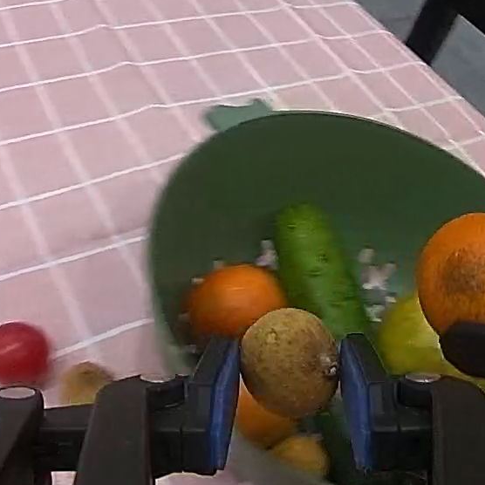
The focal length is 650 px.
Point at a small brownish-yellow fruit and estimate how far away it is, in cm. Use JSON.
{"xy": [290, 362], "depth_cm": 16.1}
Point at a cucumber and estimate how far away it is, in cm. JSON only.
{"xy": [321, 264], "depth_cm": 30.1}
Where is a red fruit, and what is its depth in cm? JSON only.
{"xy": [17, 349], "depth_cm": 25.2}
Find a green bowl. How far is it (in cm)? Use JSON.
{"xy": [338, 155], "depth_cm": 33.5}
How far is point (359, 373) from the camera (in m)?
0.132
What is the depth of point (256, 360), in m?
0.163
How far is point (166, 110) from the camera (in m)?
0.412
